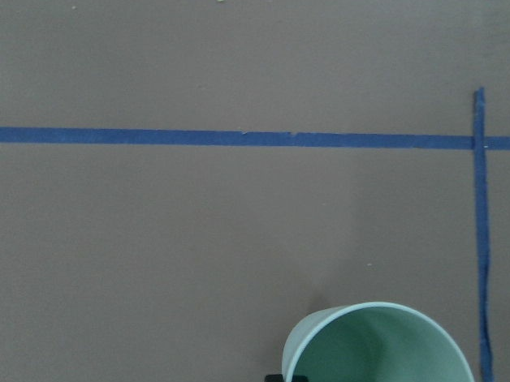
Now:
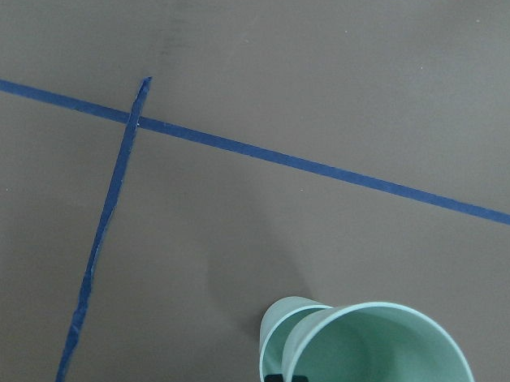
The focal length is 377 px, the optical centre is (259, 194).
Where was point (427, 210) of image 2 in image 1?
out of view
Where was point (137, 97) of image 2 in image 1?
[475, 115]
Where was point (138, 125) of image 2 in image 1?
[486, 147]
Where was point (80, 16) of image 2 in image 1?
[386, 34]
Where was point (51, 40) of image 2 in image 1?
[362, 71]
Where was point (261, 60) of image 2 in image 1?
out of view
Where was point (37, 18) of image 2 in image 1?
[339, 48]
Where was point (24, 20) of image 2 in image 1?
[325, 55]
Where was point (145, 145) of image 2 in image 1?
[500, 169]
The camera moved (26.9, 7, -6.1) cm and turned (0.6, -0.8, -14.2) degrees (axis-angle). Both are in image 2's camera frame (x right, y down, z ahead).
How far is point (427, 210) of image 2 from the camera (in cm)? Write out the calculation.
In image 1: out of view, so can't triangulate
Depth by eye ≈ 34.2 cm
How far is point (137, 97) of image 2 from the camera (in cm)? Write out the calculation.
In image 1: (475, 115)
Lens distortion: small
Without the rotation = (475, 115) rotated by (-0.6, 0.8, 14.2) degrees = (494, 175)
Shift in x = 494 - 137 = 357 px
Pixels from centre = 494 - 259 = 235 px
Depth = (focal length · move right - pixels from centre · move ahead) / shift = (377 · 26.9 - 235 · (-6.1)) / 357 = (10141.3 - (-1433.5)) / 357 = 11574.8 / 357 = 32.4 cm
